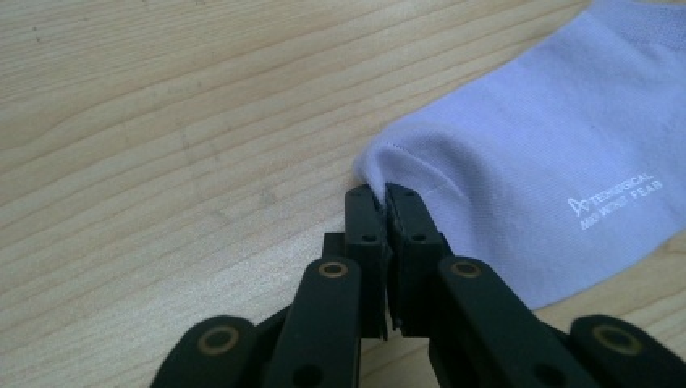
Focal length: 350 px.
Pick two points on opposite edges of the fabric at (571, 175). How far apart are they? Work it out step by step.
Real span: about 8.4 cm
Edge pixels: (505, 65), (627, 267)
Span in pixels = sqrt((627 - 505)^2 + (267 - 65)^2) = 236 px
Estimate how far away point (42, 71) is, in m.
0.133
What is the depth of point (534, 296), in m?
0.092
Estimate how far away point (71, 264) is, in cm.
10.9
